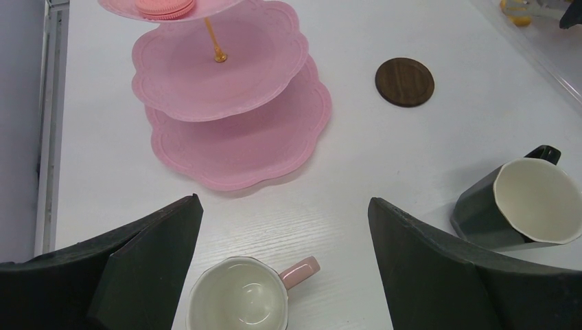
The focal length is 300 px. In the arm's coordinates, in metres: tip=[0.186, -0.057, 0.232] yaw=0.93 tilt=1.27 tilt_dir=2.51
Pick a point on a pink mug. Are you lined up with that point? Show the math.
Pink mug: pixel (240, 302)
Going straight down, the gripper lands at: (294, 251)
Error right in the image ≈ -0.058 m
Error up in the image ≈ -0.057 m
Image right, in the arm's axes = (cos(yaw), sin(yaw)) = (cos(0.93), sin(0.93)) = (0.598, 0.802)
Image up, in the arm's axes = (-sin(yaw), cos(yaw)) = (-0.802, 0.598)
Move = error right · image right + error up · image up = -0.058 · (0.598, 0.802) + (-0.057) · (-0.802, 0.598) = (0.011, -0.081) m
New position = tip + move = (0.186, -0.057) + (0.011, -0.081) = (0.197, -0.138) m
Distance to move = √(0.011² + (-0.081)²) = 0.082 m
Lined up (within 0.02 m)? 0.082 ≥ 0.02, so no
